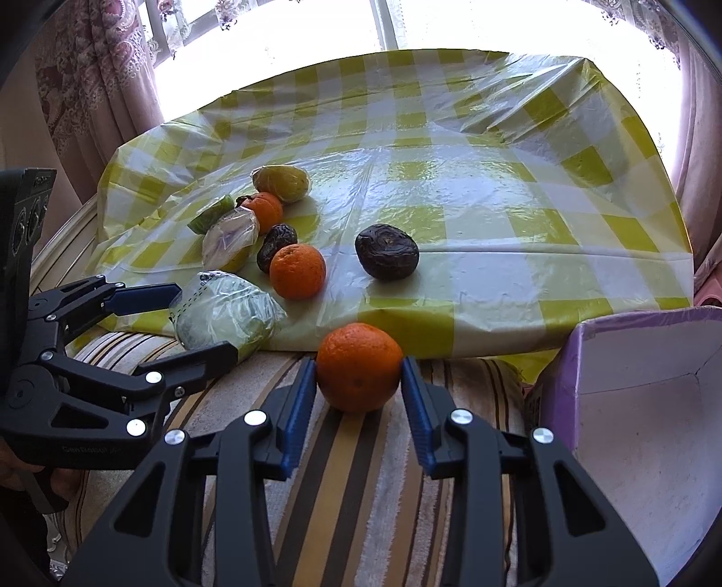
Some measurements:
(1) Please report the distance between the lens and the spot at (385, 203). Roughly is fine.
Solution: 10 in
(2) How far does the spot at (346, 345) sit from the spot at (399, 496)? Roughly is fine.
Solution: 3 in
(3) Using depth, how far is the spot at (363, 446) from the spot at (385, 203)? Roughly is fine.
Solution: 8 in
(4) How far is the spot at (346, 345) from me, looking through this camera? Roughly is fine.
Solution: 4 in
